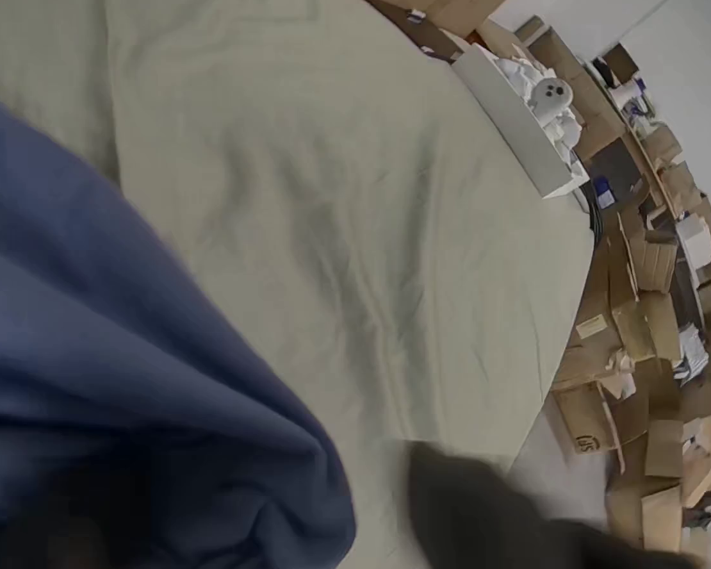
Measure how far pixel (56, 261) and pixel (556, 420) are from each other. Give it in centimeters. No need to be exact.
157 cm
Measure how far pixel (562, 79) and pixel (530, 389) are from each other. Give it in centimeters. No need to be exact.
143 cm
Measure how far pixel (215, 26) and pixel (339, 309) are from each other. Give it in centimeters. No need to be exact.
25 cm
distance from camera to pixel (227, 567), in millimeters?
94 mm
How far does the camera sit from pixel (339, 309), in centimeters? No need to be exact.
20 cm
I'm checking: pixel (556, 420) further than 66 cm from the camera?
Yes
